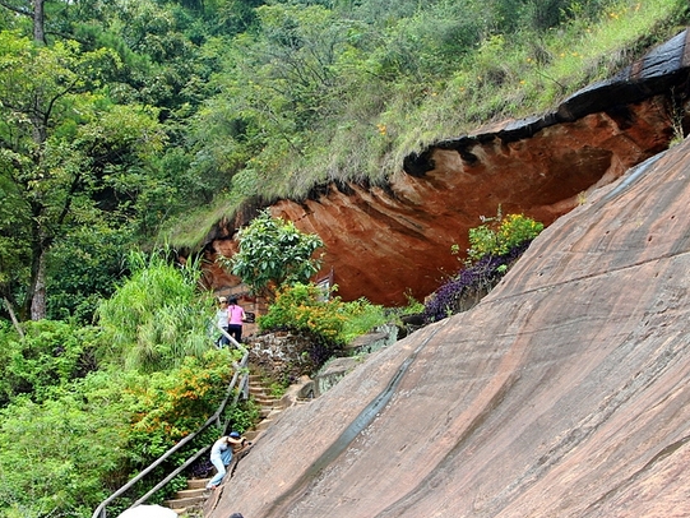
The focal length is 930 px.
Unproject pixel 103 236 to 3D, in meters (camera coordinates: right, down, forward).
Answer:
(-5.63, -0.52, 22.32)

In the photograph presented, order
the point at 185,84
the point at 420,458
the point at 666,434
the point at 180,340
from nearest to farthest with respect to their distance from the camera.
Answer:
1. the point at 666,434
2. the point at 420,458
3. the point at 180,340
4. the point at 185,84

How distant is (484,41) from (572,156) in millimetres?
3571

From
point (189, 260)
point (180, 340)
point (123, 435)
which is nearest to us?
point (123, 435)

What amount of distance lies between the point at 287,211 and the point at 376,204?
2841 millimetres

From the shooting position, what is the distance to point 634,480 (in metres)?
5.02

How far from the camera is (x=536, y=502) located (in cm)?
601

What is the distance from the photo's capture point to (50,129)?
2265 cm

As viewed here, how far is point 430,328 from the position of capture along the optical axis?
10704 millimetres

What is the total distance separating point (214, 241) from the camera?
23.2 metres

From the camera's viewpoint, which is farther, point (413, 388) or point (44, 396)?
point (44, 396)

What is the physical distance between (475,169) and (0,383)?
32.6 ft

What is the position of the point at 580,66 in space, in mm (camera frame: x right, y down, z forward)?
(3652, -2975, 14155)

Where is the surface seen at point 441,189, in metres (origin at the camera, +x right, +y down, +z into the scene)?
(1.77, -1.27, 16.87)

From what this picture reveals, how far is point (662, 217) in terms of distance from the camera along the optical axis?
8870 millimetres

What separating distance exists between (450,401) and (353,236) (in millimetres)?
10532

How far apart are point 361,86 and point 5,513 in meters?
12.3

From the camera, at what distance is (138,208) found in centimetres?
2422

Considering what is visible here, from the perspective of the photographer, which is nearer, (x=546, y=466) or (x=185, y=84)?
(x=546, y=466)

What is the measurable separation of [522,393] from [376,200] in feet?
33.4

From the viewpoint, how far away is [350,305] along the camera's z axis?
1762cm

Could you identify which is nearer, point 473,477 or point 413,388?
point 473,477

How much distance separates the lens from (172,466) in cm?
1453
